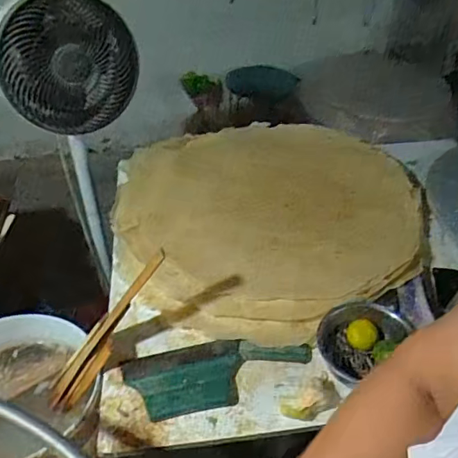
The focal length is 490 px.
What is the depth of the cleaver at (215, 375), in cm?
80.7
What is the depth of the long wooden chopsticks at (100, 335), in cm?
79.0
